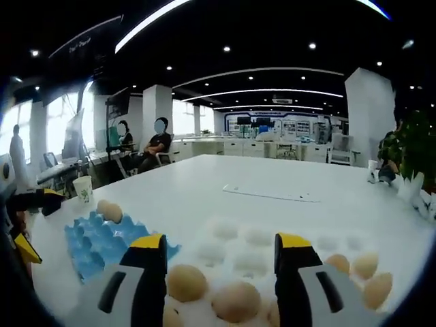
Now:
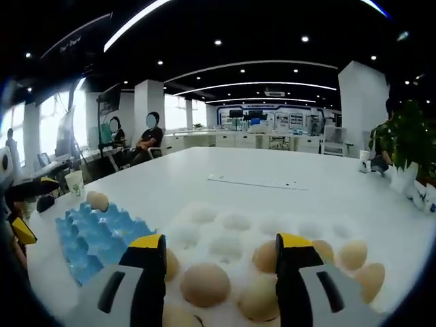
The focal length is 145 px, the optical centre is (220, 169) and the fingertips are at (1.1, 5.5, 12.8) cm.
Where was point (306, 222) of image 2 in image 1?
[321, 235]
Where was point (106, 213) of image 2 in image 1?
[120, 225]
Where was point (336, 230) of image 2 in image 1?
[349, 243]
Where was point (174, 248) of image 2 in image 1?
[198, 264]
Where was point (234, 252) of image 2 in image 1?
[258, 267]
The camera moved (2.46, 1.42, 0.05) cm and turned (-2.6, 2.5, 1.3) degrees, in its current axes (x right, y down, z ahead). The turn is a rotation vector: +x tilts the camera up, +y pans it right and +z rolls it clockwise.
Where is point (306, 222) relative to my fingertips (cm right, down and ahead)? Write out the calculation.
Match in image 1: (321, 235)
Lens distortion: too large to triangulate
Depth by eye ≈ 17.2 cm
Right of the camera ≈ 12.4 cm
Down from the camera ≈ 7.7 cm
Offset = (right, down, depth) - fingertips = (12.4, 7.7, 17.2) - (1.1, 5.5, 12.8) = (11.3, 2.2, 4.4) cm
Would closing now pinch that exact spot? no
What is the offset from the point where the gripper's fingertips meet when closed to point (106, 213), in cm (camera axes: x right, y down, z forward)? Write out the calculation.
Match in image 1: (120, 225)
Lens distortion: too large to triangulate
Depth by eye ≈ 20.4 cm
Right of the camera ≈ -22.0 cm
Down from the camera ≈ 8.6 cm
Offset = (right, down, depth) - fingertips = (-22.0, 8.6, 20.4) - (1.1, 5.5, 12.8) = (-23.1, 3.1, 7.6) cm
Would closing now pinch that exact spot? no
